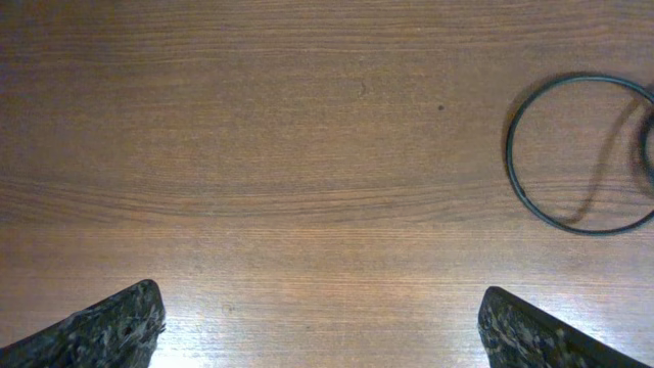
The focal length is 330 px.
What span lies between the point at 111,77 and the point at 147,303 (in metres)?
0.360

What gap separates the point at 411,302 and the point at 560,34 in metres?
0.301

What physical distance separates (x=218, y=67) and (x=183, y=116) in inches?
2.46

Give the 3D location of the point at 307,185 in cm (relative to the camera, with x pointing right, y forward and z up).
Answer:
(-2.1, 34.0, -0.1)

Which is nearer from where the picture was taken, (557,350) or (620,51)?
(557,350)

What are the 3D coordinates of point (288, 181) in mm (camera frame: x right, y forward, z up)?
(-40, 341, 3)

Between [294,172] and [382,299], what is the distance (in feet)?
0.513

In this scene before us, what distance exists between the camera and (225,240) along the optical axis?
0.347m

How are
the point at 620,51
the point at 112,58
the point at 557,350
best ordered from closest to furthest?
the point at 557,350 → the point at 620,51 → the point at 112,58

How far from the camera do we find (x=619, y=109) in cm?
31.6

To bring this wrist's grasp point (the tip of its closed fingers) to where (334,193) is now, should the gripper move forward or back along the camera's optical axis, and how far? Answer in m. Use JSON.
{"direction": "forward", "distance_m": 0.243}

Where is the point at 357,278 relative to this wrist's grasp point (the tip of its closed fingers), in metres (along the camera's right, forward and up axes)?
(0.031, 0.242, -0.062)

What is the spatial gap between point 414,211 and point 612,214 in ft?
0.623

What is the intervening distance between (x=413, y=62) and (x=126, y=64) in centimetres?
30.4

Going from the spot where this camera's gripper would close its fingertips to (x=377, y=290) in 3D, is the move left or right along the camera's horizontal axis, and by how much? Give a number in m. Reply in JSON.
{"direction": "right", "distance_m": 0.051}

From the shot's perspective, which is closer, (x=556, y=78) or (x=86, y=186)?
(x=556, y=78)

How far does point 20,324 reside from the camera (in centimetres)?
36.6

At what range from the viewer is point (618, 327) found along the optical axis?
12.53 inches

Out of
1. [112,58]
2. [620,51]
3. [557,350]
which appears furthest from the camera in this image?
[112,58]

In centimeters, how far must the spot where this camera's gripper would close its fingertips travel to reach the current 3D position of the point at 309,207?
24.6

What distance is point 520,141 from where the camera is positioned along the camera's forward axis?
324 mm

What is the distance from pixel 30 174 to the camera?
36.4 centimetres

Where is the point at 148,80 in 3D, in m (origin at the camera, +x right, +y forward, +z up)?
(-0.192, 0.352, 0.112)

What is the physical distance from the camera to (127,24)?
13.94 inches

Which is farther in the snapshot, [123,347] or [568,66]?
[568,66]

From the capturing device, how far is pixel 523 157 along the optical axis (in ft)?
1.062

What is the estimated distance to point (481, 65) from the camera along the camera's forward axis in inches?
12.84
